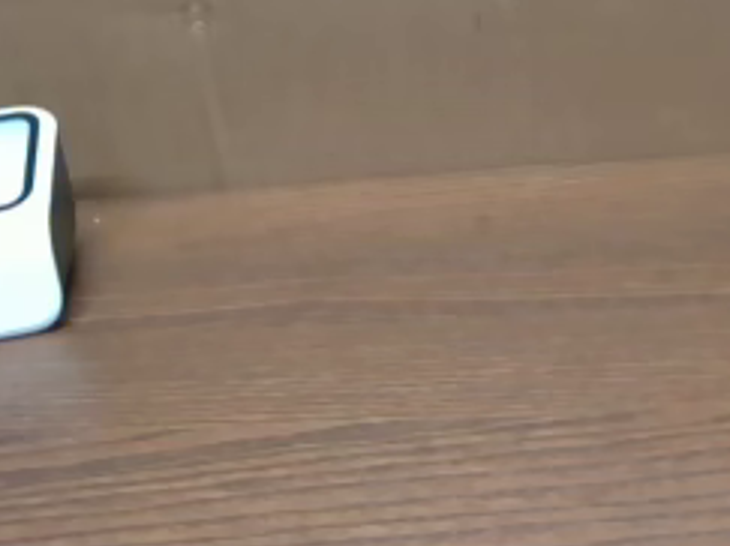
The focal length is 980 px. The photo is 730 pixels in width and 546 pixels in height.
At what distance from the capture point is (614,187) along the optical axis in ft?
1.921

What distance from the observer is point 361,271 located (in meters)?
0.533

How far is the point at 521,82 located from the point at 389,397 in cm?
25.5

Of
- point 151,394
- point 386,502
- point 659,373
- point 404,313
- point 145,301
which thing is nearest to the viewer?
point 386,502

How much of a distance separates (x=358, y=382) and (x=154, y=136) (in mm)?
280

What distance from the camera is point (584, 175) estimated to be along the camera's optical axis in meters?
0.603

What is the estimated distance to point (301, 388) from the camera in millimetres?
443

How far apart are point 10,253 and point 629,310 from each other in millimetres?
307

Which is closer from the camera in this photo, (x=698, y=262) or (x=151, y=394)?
(x=151, y=394)

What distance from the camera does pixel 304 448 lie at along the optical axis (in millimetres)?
407

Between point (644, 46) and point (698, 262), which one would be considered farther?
point (644, 46)

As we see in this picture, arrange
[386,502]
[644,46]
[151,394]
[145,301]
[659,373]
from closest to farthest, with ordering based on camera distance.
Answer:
1. [386,502]
2. [659,373]
3. [151,394]
4. [145,301]
5. [644,46]

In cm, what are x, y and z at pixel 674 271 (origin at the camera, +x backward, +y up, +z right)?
(-49.4, 0.1, 15.6)

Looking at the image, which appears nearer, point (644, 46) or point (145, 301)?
point (145, 301)

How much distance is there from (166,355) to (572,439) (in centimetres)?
20.3

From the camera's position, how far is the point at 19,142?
0.539 meters

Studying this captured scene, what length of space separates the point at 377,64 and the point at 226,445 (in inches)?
11.16

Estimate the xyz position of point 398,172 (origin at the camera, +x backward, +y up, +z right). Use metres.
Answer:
(-0.637, 0.067, 0.021)

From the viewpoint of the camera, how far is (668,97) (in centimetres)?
59.4

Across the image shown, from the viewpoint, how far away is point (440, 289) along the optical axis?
50.6cm

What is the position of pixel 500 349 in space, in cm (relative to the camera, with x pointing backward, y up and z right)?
(-45.1, -3.4, 6.2)

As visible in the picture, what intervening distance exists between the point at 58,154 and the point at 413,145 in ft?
0.725

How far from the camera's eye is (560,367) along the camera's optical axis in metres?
0.434
